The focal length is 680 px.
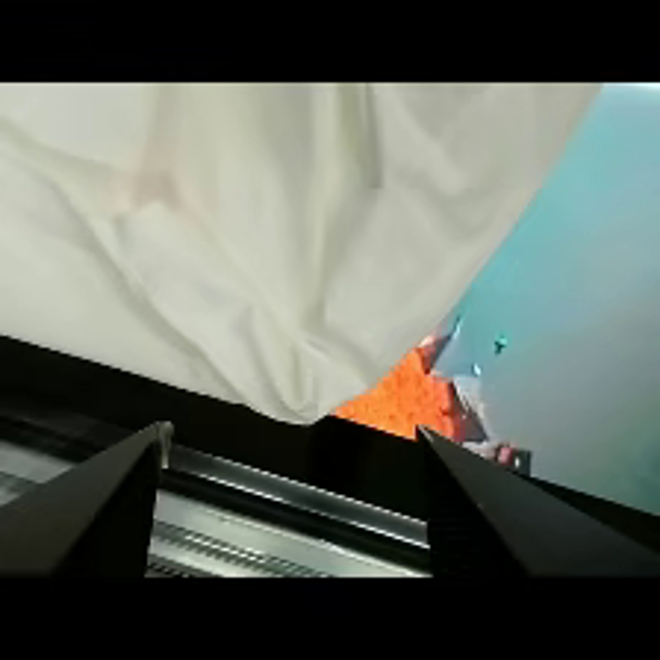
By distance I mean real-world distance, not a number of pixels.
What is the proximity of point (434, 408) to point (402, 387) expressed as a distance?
18 mm

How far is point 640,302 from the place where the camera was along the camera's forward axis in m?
0.301

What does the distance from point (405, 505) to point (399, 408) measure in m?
0.051

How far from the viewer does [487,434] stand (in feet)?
1.040

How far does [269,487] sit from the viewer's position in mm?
333

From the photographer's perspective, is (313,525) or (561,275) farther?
(561,275)

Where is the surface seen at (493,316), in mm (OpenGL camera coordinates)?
(95, 22, -309)

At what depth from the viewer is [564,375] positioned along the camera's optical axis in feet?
1.021

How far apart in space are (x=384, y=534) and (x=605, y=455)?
4.32 inches

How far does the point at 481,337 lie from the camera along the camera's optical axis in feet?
1.018

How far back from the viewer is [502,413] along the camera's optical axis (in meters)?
0.315

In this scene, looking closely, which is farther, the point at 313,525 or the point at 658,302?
the point at 658,302

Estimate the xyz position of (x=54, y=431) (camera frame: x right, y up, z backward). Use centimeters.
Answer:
(-11.6, -3.3, -33.9)

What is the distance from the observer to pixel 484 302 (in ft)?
1.009

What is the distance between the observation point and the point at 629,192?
0.295 meters

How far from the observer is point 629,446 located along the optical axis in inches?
12.28

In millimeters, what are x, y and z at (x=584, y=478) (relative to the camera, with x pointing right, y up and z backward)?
(140, -53, -317)

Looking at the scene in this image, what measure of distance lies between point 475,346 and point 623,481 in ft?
0.307

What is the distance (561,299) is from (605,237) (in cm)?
3.2

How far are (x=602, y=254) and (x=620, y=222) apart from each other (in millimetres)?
15
